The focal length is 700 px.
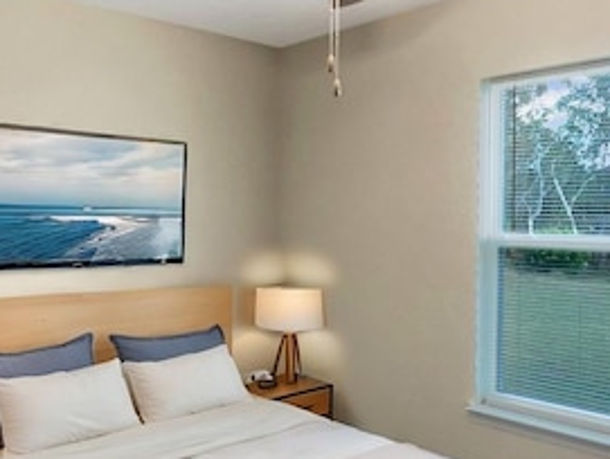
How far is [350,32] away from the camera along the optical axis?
169 inches

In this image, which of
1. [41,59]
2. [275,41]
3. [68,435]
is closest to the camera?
[68,435]

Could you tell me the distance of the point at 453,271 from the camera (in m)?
3.76

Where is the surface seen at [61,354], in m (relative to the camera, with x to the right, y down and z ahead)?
(-1.16, 0.60, 3.22)

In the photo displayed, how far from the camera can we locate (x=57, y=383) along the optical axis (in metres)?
2.93

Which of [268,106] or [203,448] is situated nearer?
[203,448]

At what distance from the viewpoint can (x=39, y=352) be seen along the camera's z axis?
317cm

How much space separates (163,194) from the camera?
402cm

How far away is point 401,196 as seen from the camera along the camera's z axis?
158 inches

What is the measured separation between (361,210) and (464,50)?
992 mm

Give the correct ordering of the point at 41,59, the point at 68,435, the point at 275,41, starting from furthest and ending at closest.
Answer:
the point at 275,41, the point at 41,59, the point at 68,435

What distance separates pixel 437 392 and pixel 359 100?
5.63 feet

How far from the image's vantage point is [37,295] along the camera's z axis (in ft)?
11.3

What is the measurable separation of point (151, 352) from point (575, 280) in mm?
2102

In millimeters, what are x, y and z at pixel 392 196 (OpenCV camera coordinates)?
(474, -155, 4053)

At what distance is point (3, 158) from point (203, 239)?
1.28 m

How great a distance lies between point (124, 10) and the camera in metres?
3.88

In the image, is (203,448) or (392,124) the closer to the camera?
(203,448)

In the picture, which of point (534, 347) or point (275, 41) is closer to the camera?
point (534, 347)

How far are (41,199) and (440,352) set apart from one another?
87.2 inches

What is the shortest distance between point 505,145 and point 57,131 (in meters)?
2.25

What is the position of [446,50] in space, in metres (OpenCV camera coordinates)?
(0.70, -0.87, 3.85)

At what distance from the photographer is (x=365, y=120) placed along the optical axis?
4204 mm
